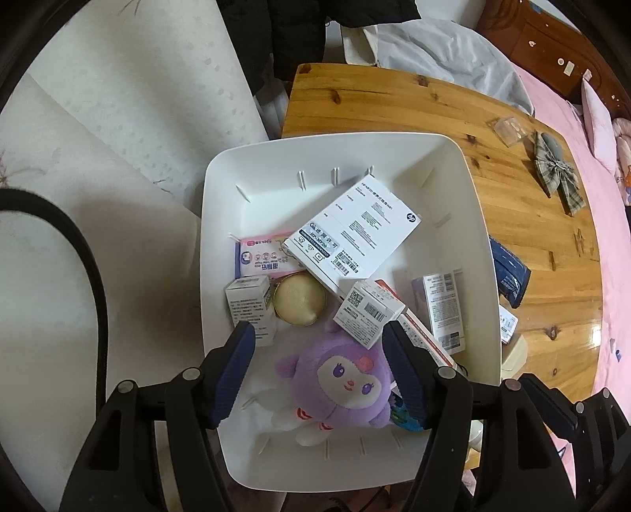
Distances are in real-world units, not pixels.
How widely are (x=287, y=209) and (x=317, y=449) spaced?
25.5 centimetres

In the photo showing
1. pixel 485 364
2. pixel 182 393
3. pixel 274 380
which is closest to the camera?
pixel 182 393

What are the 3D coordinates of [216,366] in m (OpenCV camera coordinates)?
(-0.036, 0.038, 0.081)

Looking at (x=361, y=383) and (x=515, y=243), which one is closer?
(x=361, y=383)

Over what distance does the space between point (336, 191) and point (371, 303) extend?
5.64 inches

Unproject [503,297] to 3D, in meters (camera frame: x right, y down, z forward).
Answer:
(0.237, 0.041, 0.235)

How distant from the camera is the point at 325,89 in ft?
0.968

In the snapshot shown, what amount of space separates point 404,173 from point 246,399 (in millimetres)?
292

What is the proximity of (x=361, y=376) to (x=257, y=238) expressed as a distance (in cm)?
16.6

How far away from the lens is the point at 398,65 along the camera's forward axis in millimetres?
449

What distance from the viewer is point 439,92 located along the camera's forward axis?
303 mm

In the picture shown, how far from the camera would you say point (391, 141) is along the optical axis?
19.6cm

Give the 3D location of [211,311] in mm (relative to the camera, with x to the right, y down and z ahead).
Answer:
(-80, 38, 180)

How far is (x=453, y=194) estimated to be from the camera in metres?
0.200

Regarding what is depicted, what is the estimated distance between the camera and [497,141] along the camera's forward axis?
0.934 ft

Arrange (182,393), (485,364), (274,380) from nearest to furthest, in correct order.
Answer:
(182,393)
(485,364)
(274,380)

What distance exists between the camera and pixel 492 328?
6.16 inches

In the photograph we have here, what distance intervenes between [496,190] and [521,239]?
0.081 metres

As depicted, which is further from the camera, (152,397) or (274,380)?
(274,380)

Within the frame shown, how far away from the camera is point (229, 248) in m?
0.225

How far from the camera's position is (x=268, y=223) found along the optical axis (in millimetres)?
258

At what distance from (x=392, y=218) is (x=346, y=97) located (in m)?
0.213

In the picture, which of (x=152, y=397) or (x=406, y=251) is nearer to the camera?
(x=152, y=397)
